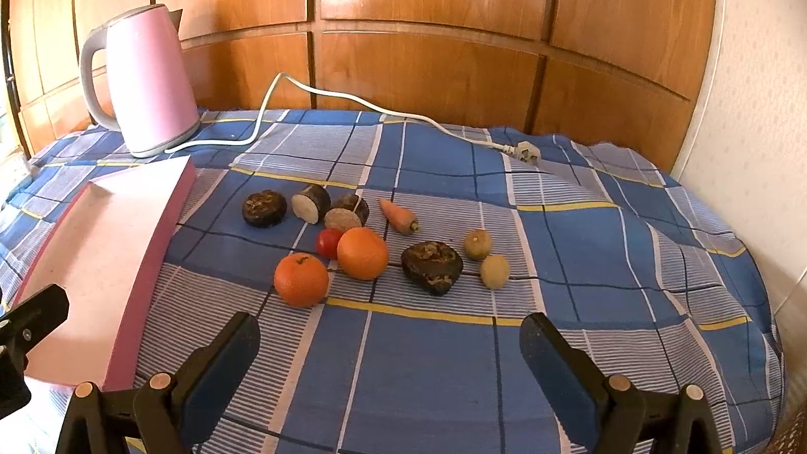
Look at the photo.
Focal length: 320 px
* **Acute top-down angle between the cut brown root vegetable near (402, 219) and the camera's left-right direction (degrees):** 57°
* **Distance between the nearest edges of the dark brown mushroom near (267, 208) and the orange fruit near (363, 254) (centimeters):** 8.0 cm
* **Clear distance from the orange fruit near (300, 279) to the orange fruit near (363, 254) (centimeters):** 1.8 cm
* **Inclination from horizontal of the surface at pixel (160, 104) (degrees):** 83°
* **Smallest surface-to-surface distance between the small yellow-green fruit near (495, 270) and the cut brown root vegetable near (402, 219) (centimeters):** 6.7 cm
